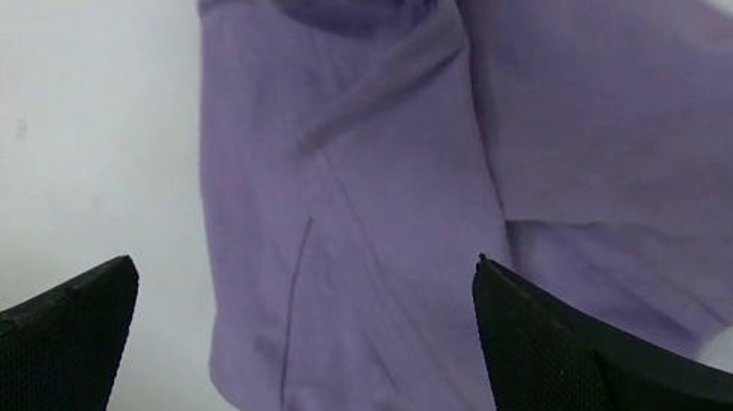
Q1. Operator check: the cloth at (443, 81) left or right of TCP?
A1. From what I can see, right.

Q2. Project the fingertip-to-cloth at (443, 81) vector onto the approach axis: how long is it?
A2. Roughly 11.6 centimetres.

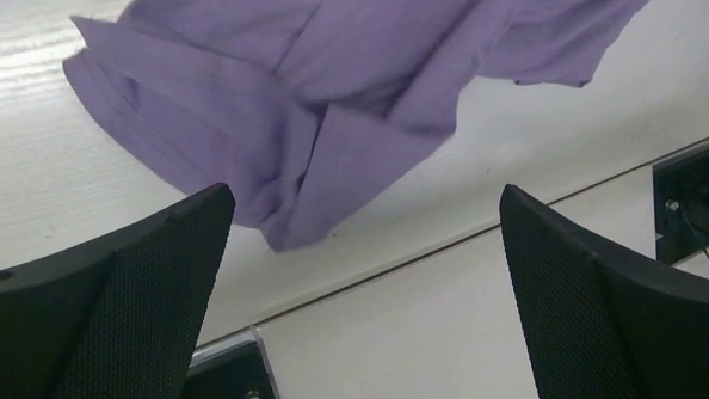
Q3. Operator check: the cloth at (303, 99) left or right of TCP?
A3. From what I can see, left.

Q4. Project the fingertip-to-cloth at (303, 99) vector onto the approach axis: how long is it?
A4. Roughly 15.2 centimetres.

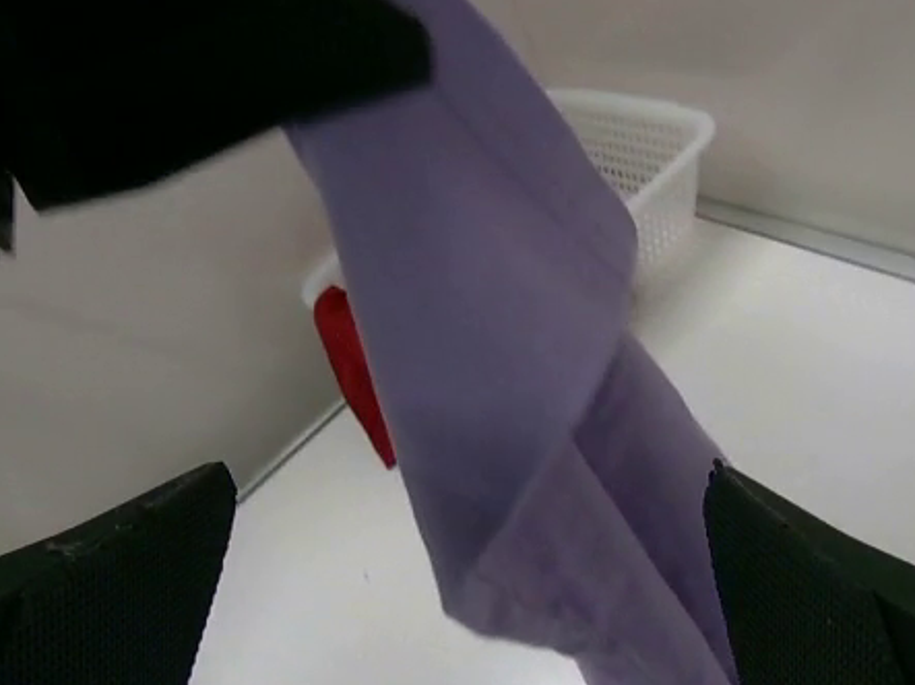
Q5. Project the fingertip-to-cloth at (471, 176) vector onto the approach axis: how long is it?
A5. Roughly 7.2 centimetres.

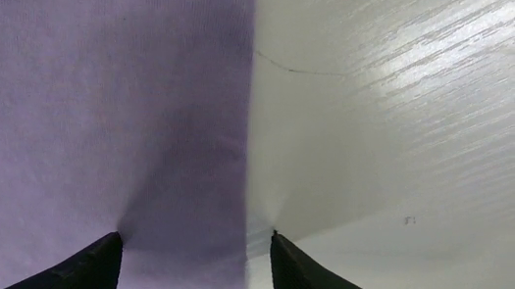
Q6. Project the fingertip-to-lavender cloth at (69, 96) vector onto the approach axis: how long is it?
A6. Roughly 2.0 centimetres.

